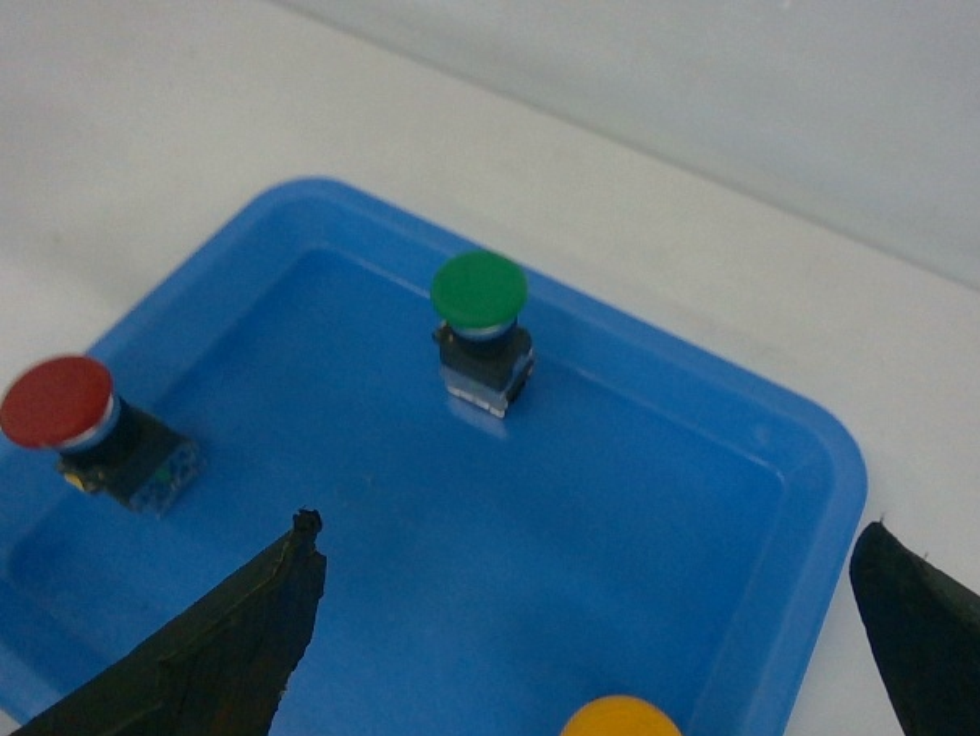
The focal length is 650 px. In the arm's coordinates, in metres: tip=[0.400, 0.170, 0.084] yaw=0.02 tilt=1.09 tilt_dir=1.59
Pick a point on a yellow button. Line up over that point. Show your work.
Yellow button: at (620, 735)
Going straight down, the gripper lands at: (555, 708)
Gap right in the image ≈ 0.016 m
Gap up in the image ≈ -0.015 m
Image right, in the arm's axes = (cos(yaw), sin(yaw)) = (cos(0.02), sin(0.02)) = (1.000, 0.020)
Image up, in the arm's axes = (-sin(yaw), cos(yaw)) = (-0.020, 1.000)
Move = gap right × image right + gap up × image up = 0.016 × (1.000, 0.020) + (-0.015) × (-0.020, 1.000) = (0.016, -0.015) m
New position = tip + move = (0.400, 0.170) + (0.016, -0.015) = (0.416, 0.155) m
Length of the move = √(0.016² + (-0.015)²) = 0.022 m
Lined up before the move (within 0.02 m)? 0.022 ≥ 0.02, so no
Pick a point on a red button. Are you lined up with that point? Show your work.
Red button: at (55, 403)
Going straight down, the gripper lands at: (555, 708)
Gap right in the image ≈ -0.181 m
Gap up in the image ≈ 0.088 m
Image right, in the arm's axes = (cos(yaw), sin(yaw)) = (cos(0.02), sin(0.02)) = (1.000, 0.020)
Image up, in the arm's axes = (-sin(yaw), cos(yaw)) = (-0.020, 1.000)
Move = gap right × image right + gap up × image up = -0.181 × (1.000, 0.020) + 0.088 × (-0.020, 1.000) = (-0.183, 0.084) m
New position = tip + move = (0.400, 0.170) + (-0.183, 0.084) = (0.217, 0.254) m
Length of the move = √((-0.183)² + 0.084²) = 0.201 m
Lined up (within 0.02 m)? 0.201 ≥ 0.02, so no
